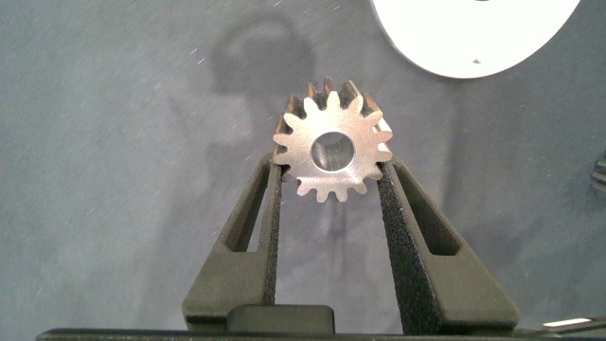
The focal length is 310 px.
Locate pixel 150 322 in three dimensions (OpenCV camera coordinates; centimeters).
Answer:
(-12.5, 12.5, 25.0)

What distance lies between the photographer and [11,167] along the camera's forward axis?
0.638 feet

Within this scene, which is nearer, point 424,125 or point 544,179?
point 424,125

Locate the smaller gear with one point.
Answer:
(332, 154)

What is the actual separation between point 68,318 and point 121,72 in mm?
199

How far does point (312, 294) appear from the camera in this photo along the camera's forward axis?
26.0cm

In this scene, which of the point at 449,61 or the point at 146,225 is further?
the point at 146,225

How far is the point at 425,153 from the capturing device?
0.23 meters

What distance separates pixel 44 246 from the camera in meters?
0.22

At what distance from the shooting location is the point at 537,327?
30.8 centimetres

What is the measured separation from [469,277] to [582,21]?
24.0cm

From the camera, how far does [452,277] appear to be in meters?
0.07

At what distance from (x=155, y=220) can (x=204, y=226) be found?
0.111ft

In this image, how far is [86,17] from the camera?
0.563 ft

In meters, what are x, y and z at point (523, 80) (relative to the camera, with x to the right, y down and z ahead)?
(0.156, -0.064, 0.216)

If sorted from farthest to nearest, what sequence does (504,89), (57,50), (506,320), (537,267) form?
1. (537,267)
2. (504,89)
3. (57,50)
4. (506,320)

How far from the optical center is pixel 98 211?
0.695ft

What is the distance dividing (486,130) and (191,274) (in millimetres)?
249
